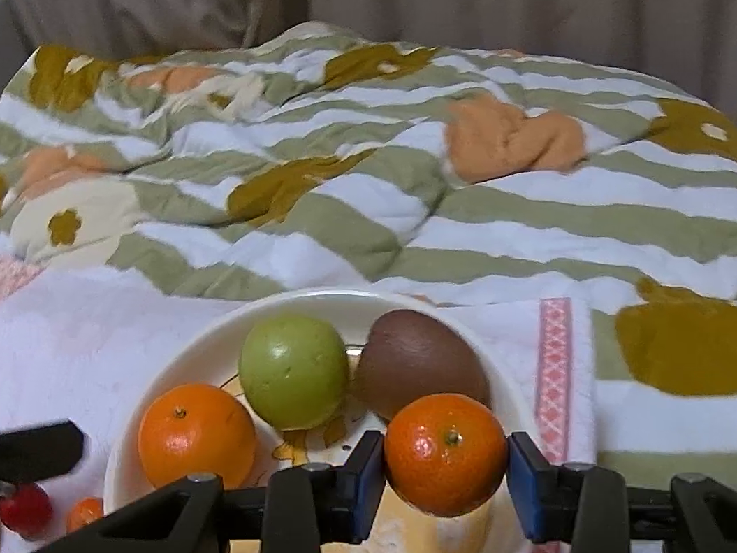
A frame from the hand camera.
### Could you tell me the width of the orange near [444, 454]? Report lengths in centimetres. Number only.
3.1

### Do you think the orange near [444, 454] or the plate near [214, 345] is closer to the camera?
orange

